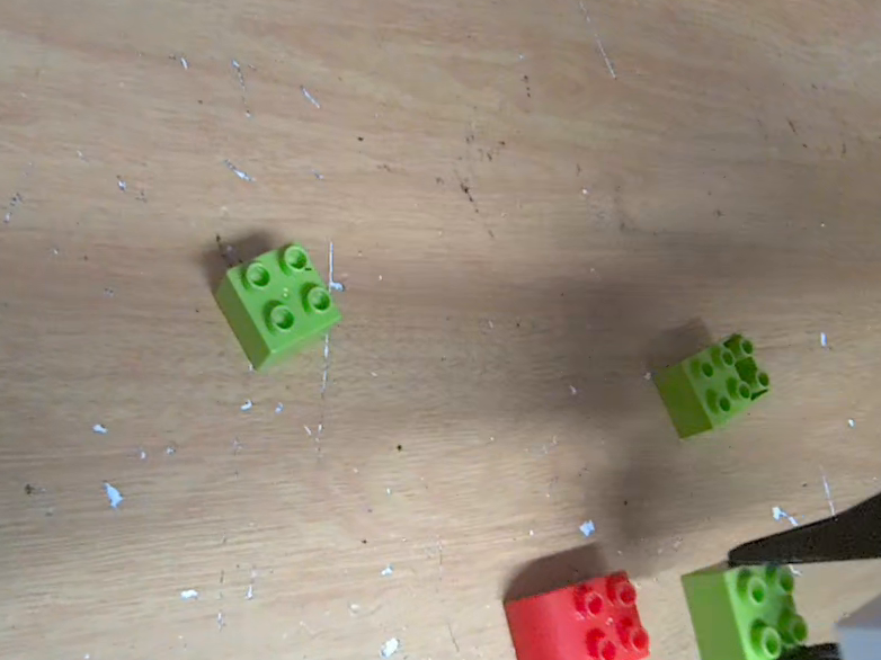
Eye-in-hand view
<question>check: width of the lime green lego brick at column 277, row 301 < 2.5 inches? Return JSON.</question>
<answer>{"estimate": true}</answer>
